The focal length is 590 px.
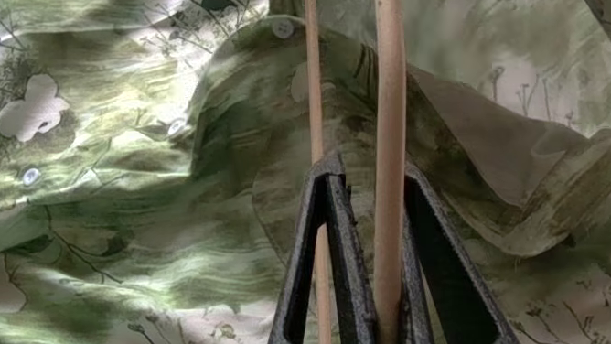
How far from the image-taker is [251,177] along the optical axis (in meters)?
0.37

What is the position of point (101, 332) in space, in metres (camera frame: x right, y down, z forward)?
(-0.111, 0.088, 0.319)

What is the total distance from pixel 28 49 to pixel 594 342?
1.328ft

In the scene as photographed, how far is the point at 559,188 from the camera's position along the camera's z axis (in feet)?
0.93

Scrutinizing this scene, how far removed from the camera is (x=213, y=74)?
36.1cm

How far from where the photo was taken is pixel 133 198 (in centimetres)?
36.1

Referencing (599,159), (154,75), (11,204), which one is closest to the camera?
(599,159)

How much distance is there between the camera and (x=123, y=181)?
1.181 feet

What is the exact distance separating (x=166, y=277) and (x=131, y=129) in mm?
118

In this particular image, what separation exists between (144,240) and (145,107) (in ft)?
0.34

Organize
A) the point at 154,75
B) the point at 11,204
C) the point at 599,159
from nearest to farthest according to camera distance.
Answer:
the point at 599,159, the point at 11,204, the point at 154,75

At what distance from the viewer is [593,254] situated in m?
0.30

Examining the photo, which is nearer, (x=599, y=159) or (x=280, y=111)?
(x=599, y=159)

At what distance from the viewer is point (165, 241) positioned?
355mm

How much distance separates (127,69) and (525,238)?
0.30 m

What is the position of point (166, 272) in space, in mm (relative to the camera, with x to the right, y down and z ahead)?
(-80, 58, 339)

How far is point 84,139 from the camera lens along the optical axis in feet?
1.34

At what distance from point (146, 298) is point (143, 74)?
0.582 ft

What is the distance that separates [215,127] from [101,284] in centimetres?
11.3

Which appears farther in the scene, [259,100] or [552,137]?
[259,100]

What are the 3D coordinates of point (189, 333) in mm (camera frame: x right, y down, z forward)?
(-59, 83, 301)

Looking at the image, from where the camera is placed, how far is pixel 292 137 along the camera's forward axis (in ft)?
1.23

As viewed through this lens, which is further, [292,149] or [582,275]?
[292,149]
